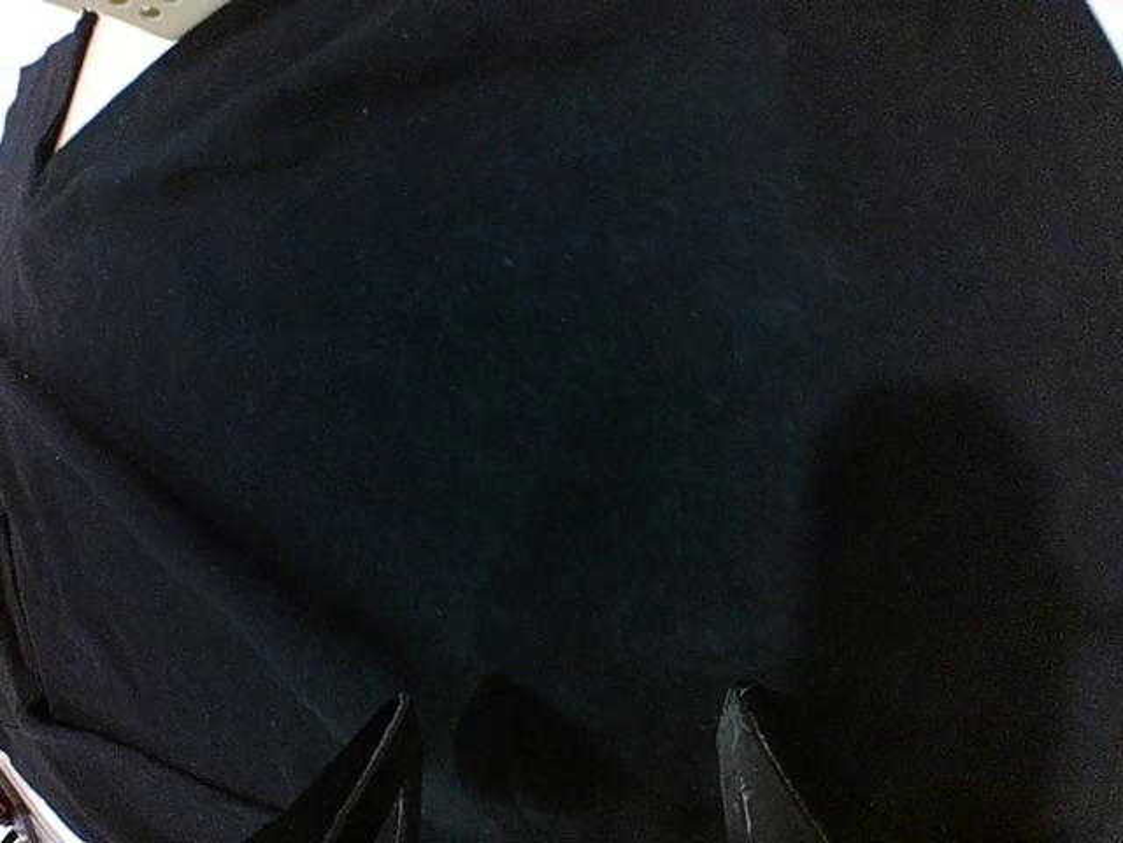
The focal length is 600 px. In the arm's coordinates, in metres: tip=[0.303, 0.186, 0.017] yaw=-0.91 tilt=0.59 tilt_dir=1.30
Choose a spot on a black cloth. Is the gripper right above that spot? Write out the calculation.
Black cloth: pixel (555, 369)
Where the gripper would land: (593, 703)
Error right in the picture ~ -0.006 m
Error up in the picture ~ 0.062 m
Picture right, in the arm's axes = (cos(yaw), sin(yaw)) = (cos(-0.91), sin(-0.91)) = (0.614, -0.790)
Picture up, in the arm's axes = (-sin(yaw), cos(yaw)) = (0.790, 0.614)
Move = error right * picture right + error up * picture up = -0.006 * (0.614, -0.790) + 0.062 * (0.790, 0.614) = (0.045, 0.043) m
New position = tip + move = (0.303, 0.186) + (0.045, 0.043) = (0.348, 0.229) m
Length of the move = sqrt(0.045**2 + 0.043**2) = 0.062 m
Lined up (within 0.02 m)? 0.062 >= 0.02, so no
